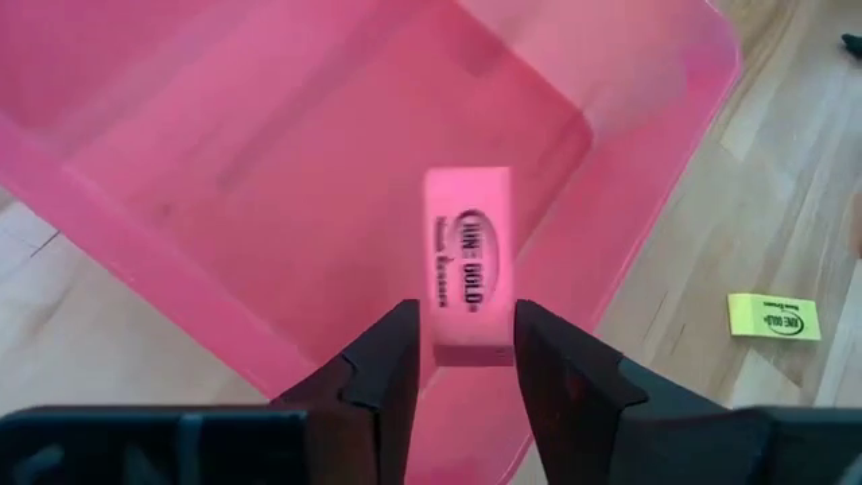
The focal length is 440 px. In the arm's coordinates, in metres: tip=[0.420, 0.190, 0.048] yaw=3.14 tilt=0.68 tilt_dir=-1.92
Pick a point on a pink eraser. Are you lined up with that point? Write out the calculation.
Pink eraser: at (469, 275)
Where the gripper would land if lowered straight down: (474, 322)
Gap right in the picture: about -0.006 m
Gap up in the picture: about 0.009 m
Picture right, in the arm's axes = (cos(yaw), sin(yaw)) = (cos(3.14), sin(3.14)) = (-1.000, 0.002)
Picture up, in the arm's axes = (-sin(yaw), cos(yaw)) = (-0.002, -1.000)
Move = gap right * picture right + gap up * picture up = -0.006 * (-1.000, 0.002) + 0.009 * (-0.002, -1.000) = (0.006, -0.009) m
New position = tip + move = (0.420, 0.190) + (0.006, -0.009) = (0.426, 0.181) m
Distance to move = sqrt(0.006^2 + (-0.009)^2) = 0.011 m
Lined up (within 0.02 m)? 0.011 < 0.02, so yes
